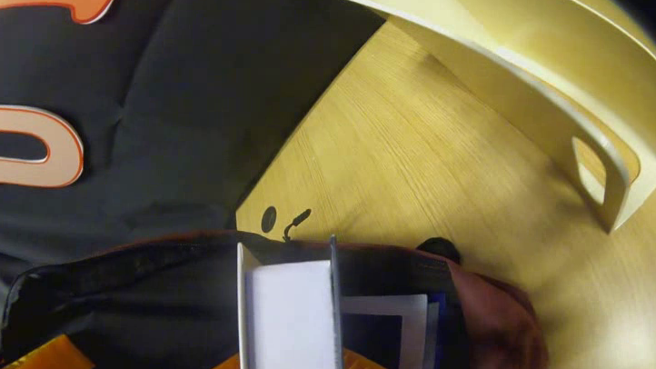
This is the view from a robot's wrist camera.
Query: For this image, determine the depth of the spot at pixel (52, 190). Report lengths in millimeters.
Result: 400
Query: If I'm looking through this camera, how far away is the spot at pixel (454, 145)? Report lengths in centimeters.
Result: 28.2
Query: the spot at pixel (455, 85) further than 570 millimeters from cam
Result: no
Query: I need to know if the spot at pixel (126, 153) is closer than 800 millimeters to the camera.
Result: yes
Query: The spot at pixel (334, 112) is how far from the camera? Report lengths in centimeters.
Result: 47.2
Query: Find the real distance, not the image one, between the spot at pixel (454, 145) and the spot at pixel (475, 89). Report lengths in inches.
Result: 2.9
